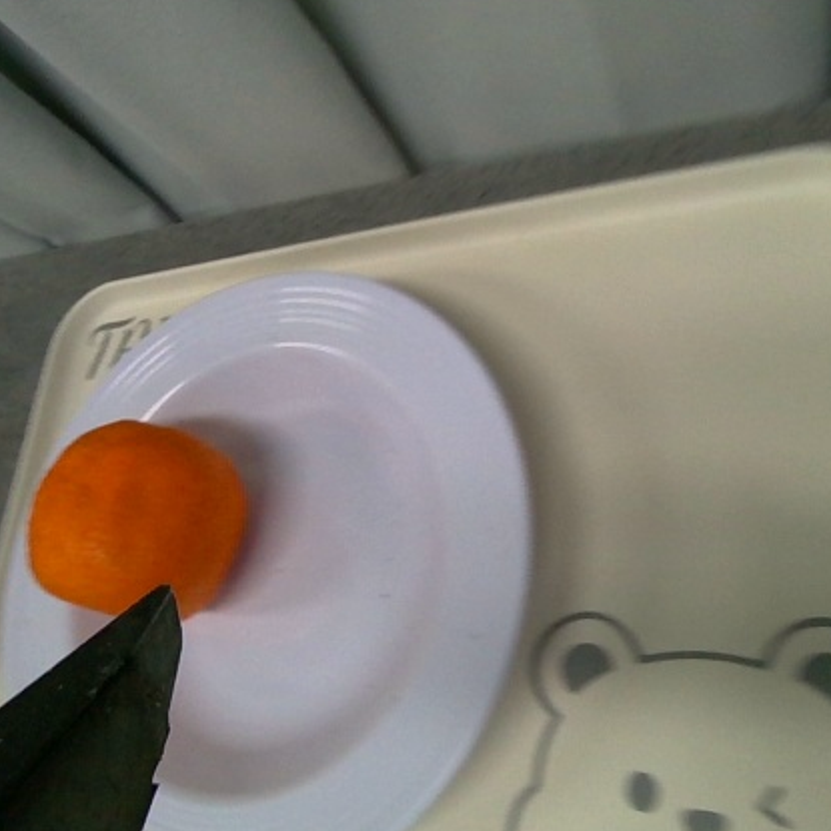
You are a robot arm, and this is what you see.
In the left-right direction, the tray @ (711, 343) is displaced from the claw by 3.4 inches to the right.
To grasp the orange, the jaws have to slide left.
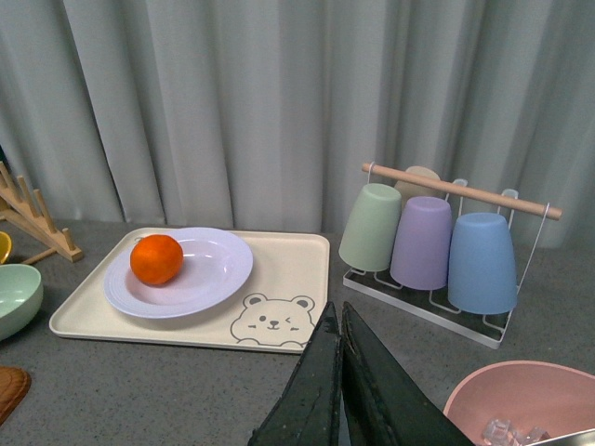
In the left-right direction, the pink bowl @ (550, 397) is displaced from the claw by 8.7 inches to the right.
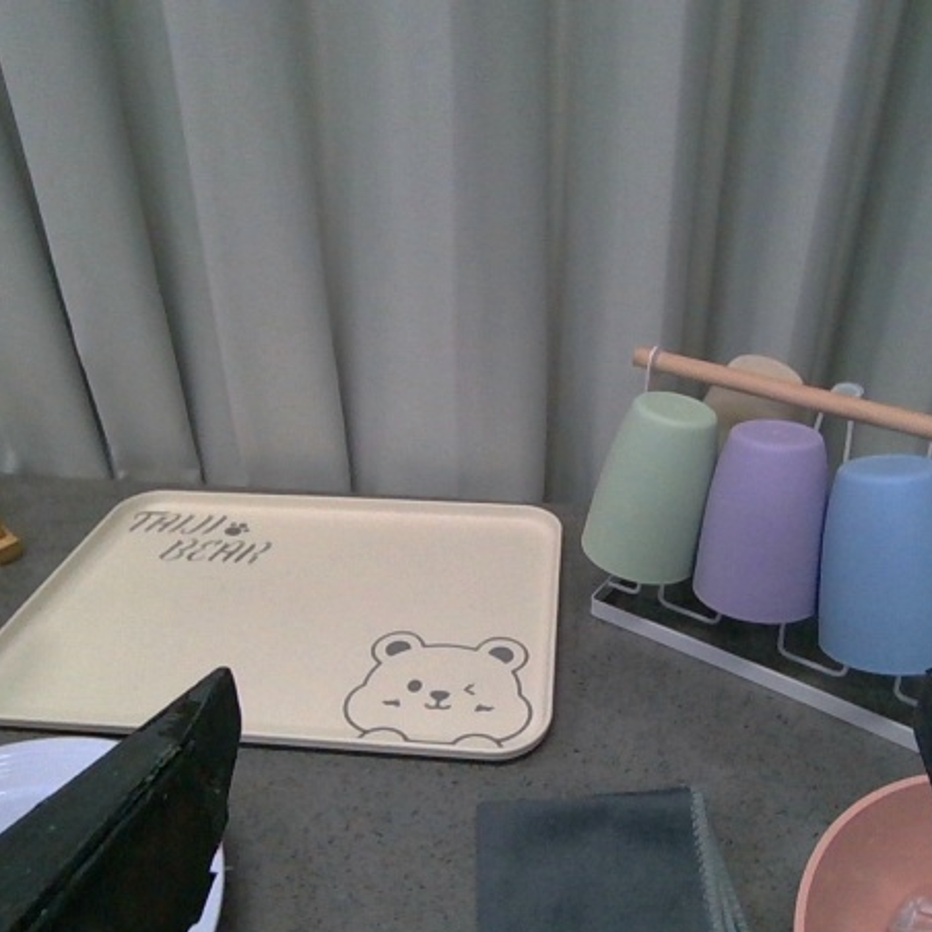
In the left-right direction, the pink bowl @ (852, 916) is displaced from the claw by 5.5 inches to the right.
